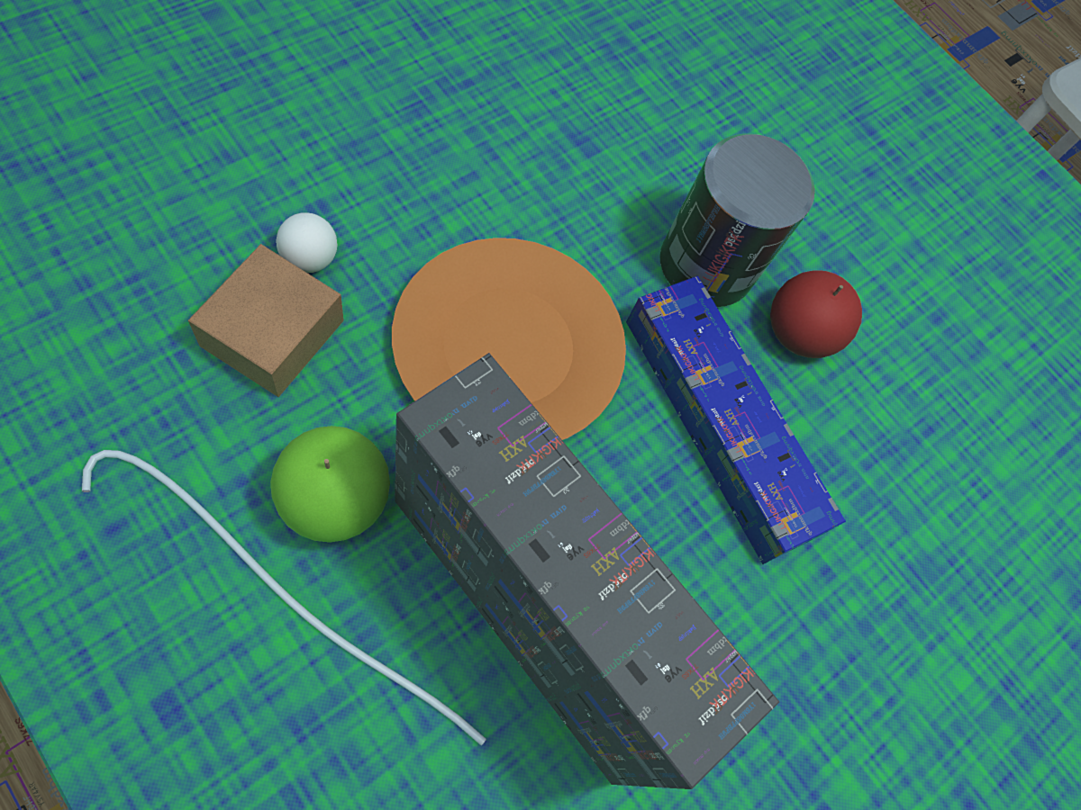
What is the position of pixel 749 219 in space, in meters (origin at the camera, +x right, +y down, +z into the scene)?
(0.130, -0.116, 0.542)

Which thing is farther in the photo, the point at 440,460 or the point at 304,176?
the point at 304,176

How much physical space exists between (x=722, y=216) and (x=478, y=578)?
0.271 metres

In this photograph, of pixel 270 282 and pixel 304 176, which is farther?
pixel 304 176

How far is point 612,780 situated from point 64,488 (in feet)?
1.199

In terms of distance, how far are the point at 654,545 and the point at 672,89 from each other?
387mm

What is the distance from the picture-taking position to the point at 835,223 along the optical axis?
0.691 metres

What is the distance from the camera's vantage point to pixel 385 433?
56.5cm

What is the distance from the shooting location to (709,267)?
59.5cm

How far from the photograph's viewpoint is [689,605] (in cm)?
39.9

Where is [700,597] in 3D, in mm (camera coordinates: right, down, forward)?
(102, 123, 556)

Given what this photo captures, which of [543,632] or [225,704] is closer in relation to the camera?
[543,632]

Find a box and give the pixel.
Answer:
(571, 585)

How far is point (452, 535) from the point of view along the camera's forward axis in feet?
1.528

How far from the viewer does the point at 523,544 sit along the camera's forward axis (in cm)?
39.7

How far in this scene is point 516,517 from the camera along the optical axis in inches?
15.81

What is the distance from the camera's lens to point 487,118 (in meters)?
0.677

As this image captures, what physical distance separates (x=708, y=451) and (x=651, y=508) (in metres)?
0.054
